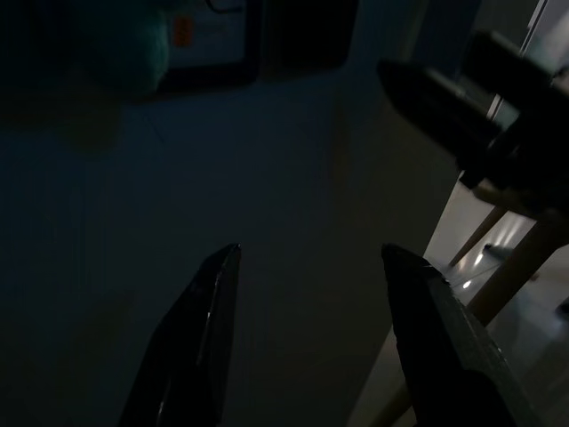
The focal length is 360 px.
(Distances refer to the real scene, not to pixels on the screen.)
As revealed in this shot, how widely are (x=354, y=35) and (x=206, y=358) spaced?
20.6 centimetres

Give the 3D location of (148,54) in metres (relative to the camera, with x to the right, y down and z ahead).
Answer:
(-0.046, -0.054, 0.122)

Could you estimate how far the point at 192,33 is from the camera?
0.162m

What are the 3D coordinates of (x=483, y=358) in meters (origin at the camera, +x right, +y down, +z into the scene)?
(0.036, 0.026, 0.065)

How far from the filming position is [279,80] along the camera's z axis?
7.98 inches

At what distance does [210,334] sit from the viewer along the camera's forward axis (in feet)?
0.241

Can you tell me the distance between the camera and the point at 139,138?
0.573ft

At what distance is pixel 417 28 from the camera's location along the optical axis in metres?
0.242

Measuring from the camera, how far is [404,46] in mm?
243

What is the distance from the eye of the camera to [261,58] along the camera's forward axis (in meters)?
0.189

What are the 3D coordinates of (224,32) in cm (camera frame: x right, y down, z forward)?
(-2.8, -8.5, 17.1)

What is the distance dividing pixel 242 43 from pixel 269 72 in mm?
23

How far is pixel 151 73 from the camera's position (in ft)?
0.419

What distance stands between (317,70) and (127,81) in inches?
4.67

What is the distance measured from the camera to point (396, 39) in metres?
0.236
